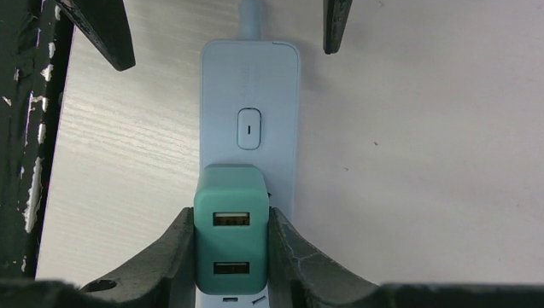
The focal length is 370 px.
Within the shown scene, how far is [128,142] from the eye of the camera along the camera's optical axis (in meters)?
0.200

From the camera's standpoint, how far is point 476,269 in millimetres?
220

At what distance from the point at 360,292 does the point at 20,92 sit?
207 millimetres

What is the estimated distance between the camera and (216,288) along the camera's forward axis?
12.5 centimetres

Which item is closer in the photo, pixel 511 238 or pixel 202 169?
pixel 202 169

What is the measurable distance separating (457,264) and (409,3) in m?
0.146

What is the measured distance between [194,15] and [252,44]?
0.051 metres

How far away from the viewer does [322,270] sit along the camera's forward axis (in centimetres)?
8.4

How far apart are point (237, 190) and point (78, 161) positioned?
12.5 centimetres

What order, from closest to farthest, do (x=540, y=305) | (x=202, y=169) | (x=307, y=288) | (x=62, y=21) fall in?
1. (x=540, y=305)
2. (x=307, y=288)
3. (x=202, y=169)
4. (x=62, y=21)

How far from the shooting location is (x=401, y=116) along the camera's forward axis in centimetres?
20.3

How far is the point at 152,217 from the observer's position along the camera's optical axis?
20.8 centimetres

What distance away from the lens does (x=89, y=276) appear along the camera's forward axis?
0.212 m

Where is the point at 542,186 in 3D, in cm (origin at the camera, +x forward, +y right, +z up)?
(21.3, 14.6, -1.8)

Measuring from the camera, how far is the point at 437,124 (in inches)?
8.07

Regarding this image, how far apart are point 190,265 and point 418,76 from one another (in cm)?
15.9

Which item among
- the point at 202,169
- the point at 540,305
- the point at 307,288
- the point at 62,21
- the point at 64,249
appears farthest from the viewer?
the point at 64,249

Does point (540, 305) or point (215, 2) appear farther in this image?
point (215, 2)

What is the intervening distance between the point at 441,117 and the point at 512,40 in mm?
49

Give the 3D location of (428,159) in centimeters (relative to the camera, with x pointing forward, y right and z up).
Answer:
(20.8, 8.4, -0.4)

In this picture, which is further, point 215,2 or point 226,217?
point 215,2

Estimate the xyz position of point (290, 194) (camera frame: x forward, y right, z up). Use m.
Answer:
(0.171, 0.008, -0.019)

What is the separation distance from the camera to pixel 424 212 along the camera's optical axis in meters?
0.213
